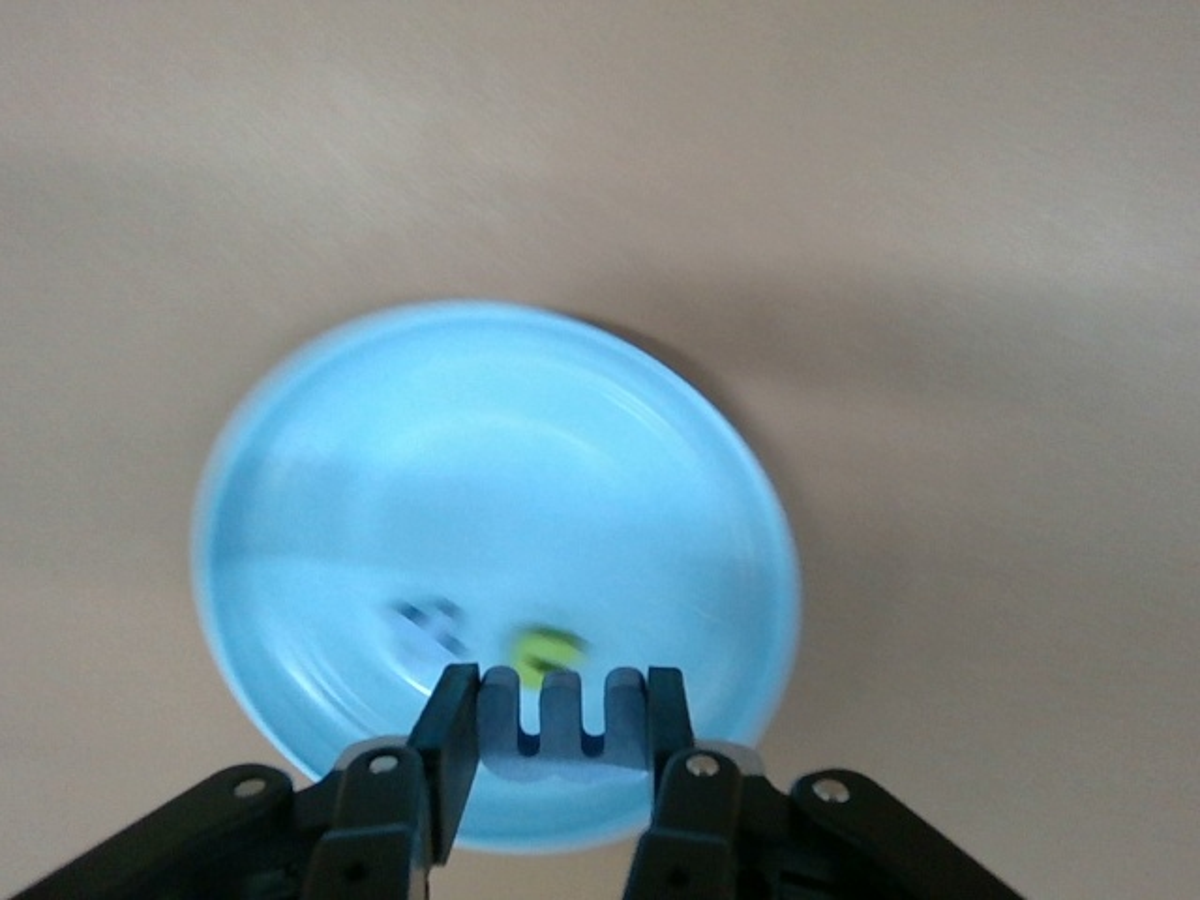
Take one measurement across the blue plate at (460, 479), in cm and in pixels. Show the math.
Real size ≈ 19.2 cm
Opposite edges: (193, 553), (778, 508)
Size in pixels = √((778 − 193)² + (553 − 508)²) = 587 px
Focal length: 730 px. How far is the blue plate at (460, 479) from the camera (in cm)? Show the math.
Distance = focal length × real size / size in pixels = 730 × 19.2 / 587 = 23.9 cm
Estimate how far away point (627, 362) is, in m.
0.221
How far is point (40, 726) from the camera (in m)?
0.297
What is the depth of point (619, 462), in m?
0.249
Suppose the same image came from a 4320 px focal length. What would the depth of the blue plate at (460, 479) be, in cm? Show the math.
Distance = focal length × real size / size in pixels = 4320 × 19.2 / 587 = 141.3 cm
